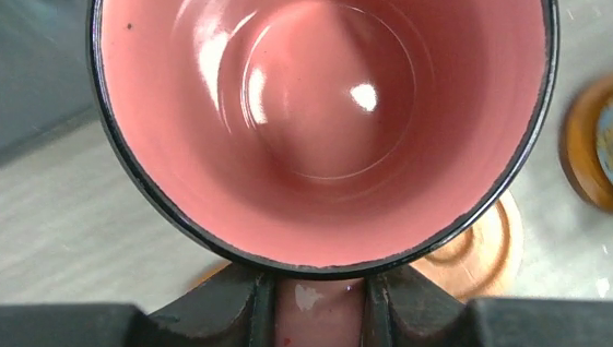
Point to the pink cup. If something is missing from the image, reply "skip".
(326, 96)
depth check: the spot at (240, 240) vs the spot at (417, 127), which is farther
spot at (417, 127)
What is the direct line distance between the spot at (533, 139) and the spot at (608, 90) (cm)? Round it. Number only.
31
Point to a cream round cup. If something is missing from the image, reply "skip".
skip
